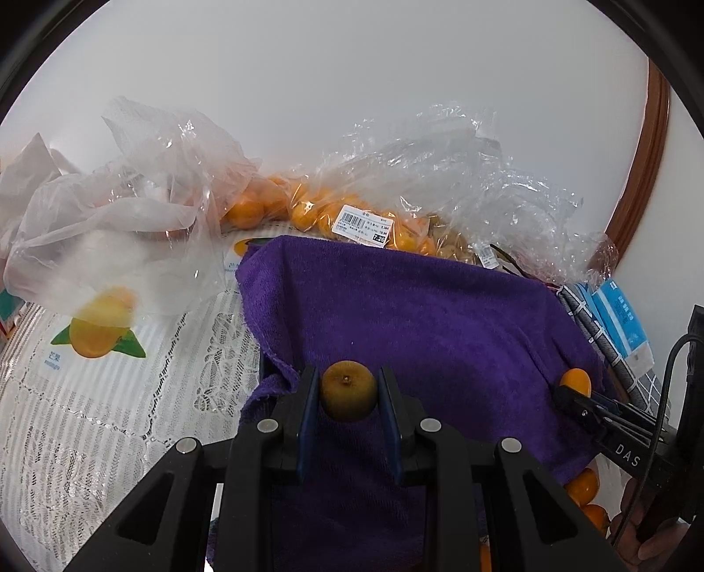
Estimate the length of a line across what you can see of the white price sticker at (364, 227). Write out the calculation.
Real size ≈ 5.9 cm
Edge pixels: (337, 217), (389, 237)
Size in the image = sqrt((389 - 337)^2 + (237 - 217)^2) = 56 px
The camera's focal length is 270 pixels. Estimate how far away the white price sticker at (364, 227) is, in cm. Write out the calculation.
Distance from the camera = focal length * real size / size in the image = 270 * 5.9 / 56 = 28.4 cm
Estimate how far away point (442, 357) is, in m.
0.19
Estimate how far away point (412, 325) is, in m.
0.21
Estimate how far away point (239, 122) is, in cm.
26.8
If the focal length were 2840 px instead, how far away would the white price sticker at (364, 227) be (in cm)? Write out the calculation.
Distance from the camera = focal length * real size / size in the image = 2840 * 5.9 / 56 = 299.2 cm
